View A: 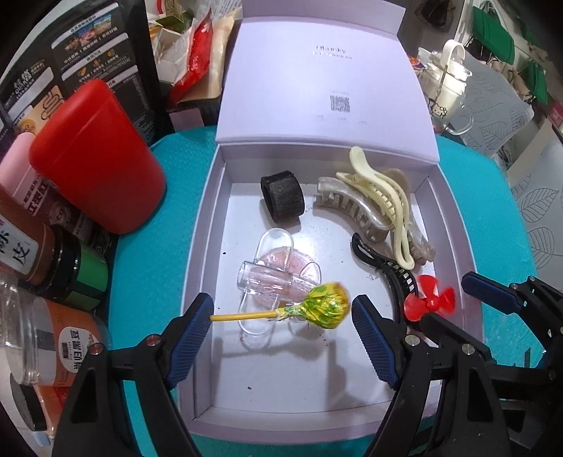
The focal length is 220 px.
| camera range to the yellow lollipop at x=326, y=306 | 3.9 in. |
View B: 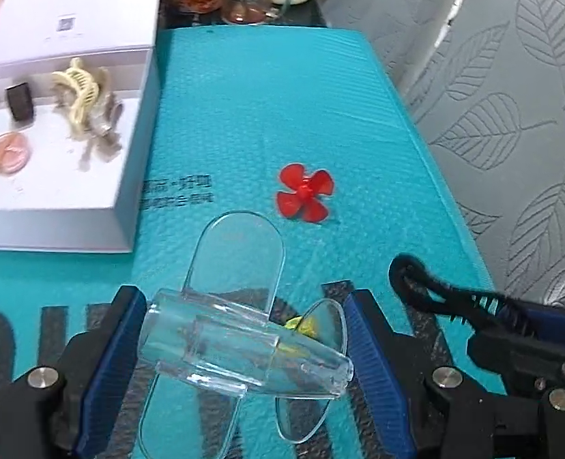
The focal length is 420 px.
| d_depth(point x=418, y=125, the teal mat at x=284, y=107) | 4.7 in. |
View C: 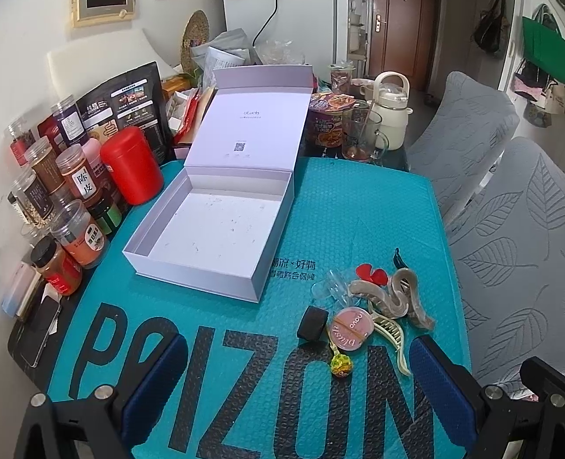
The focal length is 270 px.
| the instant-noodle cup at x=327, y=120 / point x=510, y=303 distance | 20.7 in. |
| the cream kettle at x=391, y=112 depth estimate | 21.1 in. |
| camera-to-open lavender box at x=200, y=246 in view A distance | 5.7 in. |
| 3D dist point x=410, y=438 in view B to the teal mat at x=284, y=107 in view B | 16.2 in. |
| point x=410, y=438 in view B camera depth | 2.8 in. |
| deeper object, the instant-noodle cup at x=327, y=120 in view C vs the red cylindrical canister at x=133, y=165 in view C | The instant-noodle cup. |
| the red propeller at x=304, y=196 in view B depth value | 13.8 in. |
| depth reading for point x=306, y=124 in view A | 6.7 in. |
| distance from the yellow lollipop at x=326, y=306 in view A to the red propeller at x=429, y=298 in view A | 4.4 in. |
